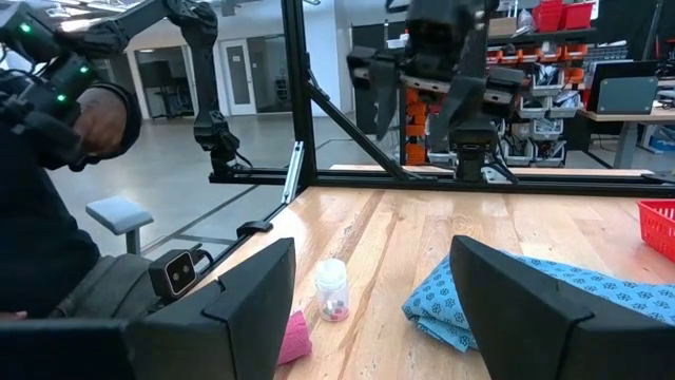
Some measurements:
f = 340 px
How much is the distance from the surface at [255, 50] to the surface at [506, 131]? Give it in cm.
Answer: About 387.3 centimeters.
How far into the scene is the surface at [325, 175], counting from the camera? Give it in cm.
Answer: About 82.9 centimeters.
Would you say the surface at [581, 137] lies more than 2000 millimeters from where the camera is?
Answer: Yep.
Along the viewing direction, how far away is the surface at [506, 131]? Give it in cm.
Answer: About 218.2 centimeters.
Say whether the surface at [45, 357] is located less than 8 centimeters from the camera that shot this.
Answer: Yep.
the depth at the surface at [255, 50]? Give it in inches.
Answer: About 191.1 inches.
